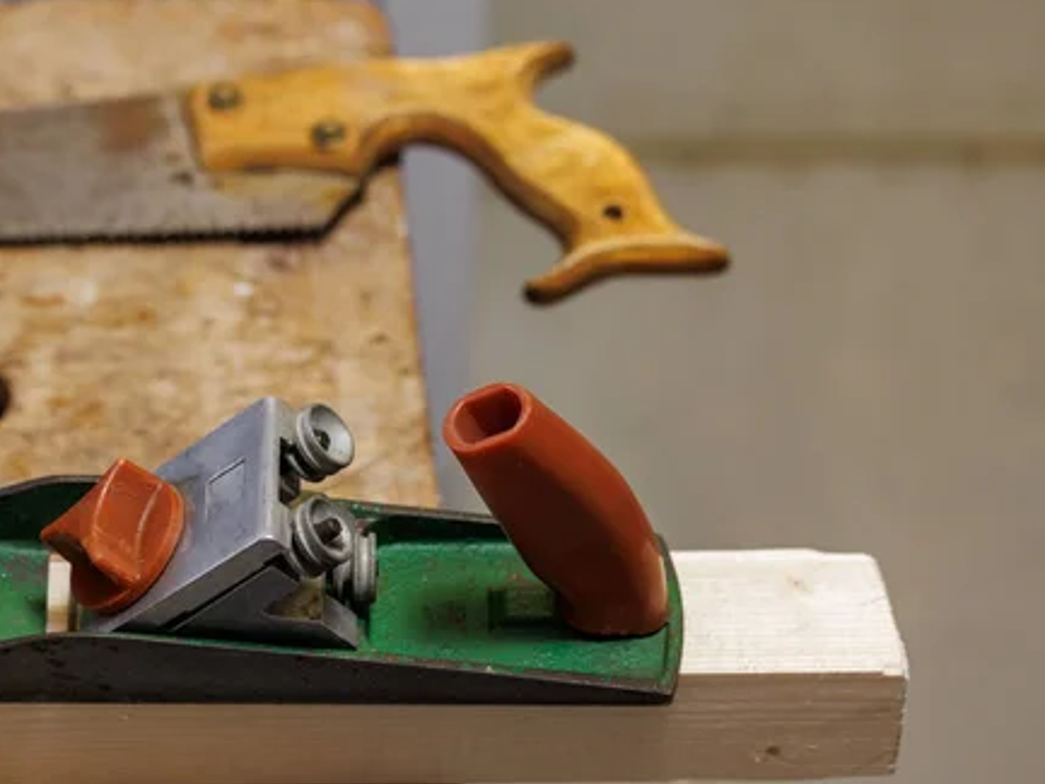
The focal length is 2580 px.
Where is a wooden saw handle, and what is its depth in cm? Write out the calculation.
Position in the image: (474, 129)
Endpoints: (194, 90), (725, 249)
Apparent size = √((725 − 194)² + (249 − 90)²) = 554 px
True size ≈ 19.5 cm
Distance = focal length × true size ÷ apparent size = 2580 × 19.5 ÷ 554 = 90.8 cm
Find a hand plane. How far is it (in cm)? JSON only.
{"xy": [232, 572], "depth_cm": 64.7}
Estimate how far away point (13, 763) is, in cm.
70.2
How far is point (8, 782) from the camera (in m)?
0.709
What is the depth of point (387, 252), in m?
0.880
